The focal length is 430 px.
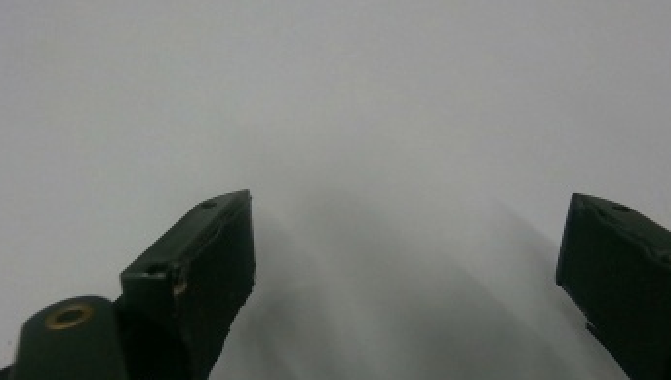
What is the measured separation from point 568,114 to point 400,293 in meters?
0.107

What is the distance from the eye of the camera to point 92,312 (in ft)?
0.213

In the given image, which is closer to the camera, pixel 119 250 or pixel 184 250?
pixel 184 250

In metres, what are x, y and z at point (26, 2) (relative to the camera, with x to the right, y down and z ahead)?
(-0.121, -0.074, 0.177)

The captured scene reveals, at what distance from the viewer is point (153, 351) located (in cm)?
6.8

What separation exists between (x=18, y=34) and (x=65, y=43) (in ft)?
0.057

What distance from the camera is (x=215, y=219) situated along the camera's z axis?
8.2 centimetres

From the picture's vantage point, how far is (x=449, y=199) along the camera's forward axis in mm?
141

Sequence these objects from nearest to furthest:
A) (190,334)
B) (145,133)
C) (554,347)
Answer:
1. (190,334)
2. (554,347)
3. (145,133)

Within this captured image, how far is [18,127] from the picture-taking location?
145 millimetres

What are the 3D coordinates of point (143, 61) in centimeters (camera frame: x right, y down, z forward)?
(-7.2, -4.8, 16.4)

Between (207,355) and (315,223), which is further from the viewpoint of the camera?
(315,223)

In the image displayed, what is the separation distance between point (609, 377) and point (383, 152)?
3.79 inches

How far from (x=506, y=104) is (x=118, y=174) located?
143 mm

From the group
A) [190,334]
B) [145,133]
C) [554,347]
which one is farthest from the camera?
[145,133]

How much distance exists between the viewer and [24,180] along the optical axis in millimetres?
135

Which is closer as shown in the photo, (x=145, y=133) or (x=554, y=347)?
(x=554, y=347)

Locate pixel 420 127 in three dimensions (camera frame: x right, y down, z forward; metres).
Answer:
(0.032, -0.023, 0.157)

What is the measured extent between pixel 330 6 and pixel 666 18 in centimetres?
17.4

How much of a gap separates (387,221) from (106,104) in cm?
10.5

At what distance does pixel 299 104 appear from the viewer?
0.159 metres

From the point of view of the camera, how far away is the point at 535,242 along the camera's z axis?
134 mm

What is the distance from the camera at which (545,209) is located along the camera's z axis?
141 millimetres
